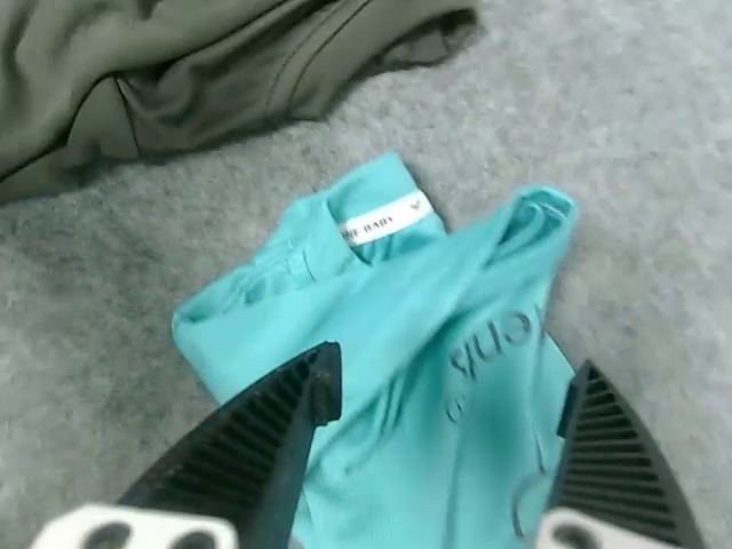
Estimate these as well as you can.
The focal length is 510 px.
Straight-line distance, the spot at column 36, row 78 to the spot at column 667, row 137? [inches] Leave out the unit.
10.7

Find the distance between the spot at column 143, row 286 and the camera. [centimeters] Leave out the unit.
21.4

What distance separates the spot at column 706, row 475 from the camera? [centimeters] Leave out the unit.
23.6

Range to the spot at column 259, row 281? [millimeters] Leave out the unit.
206

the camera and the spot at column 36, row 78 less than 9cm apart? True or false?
False.

